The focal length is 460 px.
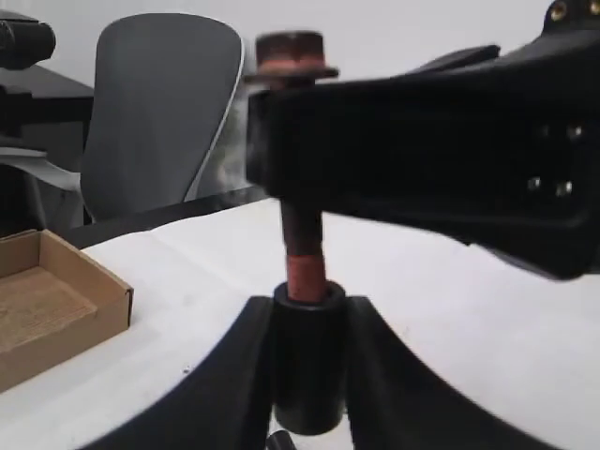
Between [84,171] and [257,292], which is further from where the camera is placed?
[84,171]

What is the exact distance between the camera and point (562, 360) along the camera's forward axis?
1.532 feet

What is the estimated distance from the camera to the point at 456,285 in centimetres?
57.8

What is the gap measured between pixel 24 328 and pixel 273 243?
298mm

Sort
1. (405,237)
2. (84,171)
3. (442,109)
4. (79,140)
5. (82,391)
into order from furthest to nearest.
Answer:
(79,140) > (84,171) > (405,237) > (82,391) > (442,109)

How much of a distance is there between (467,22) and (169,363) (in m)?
0.600

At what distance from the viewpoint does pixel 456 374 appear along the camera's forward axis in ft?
1.399

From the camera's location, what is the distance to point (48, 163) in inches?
46.12

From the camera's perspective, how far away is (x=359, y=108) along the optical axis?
83 millimetres

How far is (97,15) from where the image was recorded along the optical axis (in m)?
1.235

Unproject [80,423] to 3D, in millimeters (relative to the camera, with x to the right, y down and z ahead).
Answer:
(-154, 153, 326)

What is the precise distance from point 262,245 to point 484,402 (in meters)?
0.317

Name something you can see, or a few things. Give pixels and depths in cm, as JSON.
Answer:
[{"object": "black sleeve", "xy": [307, 361], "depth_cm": 10.4}, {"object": "cardboard box", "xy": [56, 300], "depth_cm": 44.5}, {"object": "copper-coloured bolt", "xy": [306, 277], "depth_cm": 10.3}]

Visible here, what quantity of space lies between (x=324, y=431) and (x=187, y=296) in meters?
0.391

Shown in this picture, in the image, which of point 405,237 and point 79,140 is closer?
point 405,237

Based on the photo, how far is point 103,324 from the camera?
400mm

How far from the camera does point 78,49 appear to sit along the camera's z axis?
133.4cm

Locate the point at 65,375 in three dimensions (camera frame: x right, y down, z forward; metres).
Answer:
(-0.183, 0.133, 0.364)
